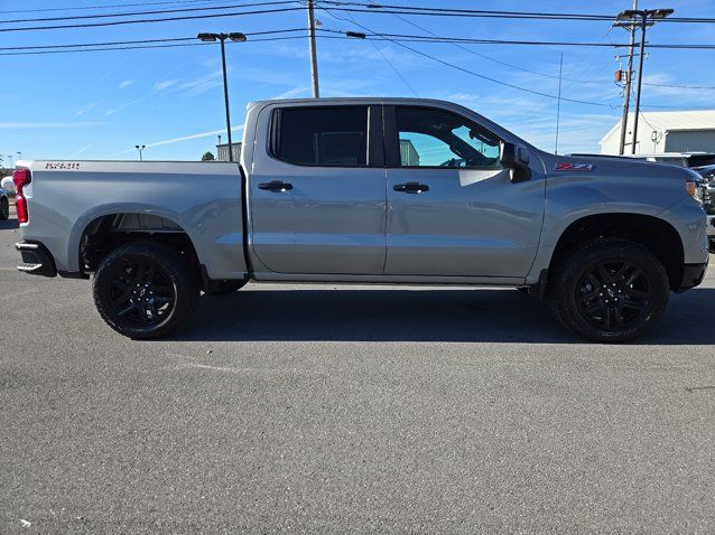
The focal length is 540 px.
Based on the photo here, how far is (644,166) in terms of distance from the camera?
4.58 metres

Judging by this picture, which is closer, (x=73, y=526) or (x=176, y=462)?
(x=73, y=526)

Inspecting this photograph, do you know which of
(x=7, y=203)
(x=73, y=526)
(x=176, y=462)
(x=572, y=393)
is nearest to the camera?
(x=73, y=526)

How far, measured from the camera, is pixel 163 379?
400 centimetres

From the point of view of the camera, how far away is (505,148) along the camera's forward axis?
4.29 metres

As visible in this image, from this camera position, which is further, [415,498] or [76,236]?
[76,236]

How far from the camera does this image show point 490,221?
461 cm

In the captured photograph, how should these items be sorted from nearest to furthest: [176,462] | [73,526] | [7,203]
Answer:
1. [73,526]
2. [176,462]
3. [7,203]

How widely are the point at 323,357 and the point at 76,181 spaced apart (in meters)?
2.63

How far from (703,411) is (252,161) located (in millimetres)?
3832

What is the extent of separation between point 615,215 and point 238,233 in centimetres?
331

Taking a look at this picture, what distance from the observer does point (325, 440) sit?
3106 mm

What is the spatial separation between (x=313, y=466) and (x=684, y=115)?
207 feet

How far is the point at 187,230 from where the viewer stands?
15.5 ft

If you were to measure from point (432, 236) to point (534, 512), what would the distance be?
103 inches

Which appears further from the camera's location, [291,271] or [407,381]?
[291,271]

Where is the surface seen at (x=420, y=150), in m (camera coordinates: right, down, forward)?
(0.56, -1.03, 4.78)

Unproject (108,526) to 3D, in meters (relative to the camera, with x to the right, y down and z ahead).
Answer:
(-1.09, 1.14, 2.38)

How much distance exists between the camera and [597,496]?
2565mm

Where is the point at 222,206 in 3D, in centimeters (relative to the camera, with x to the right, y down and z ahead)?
(-117, -53, 469)

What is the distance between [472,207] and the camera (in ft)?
15.1

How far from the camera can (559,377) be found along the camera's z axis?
400cm

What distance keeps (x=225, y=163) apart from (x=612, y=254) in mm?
3404
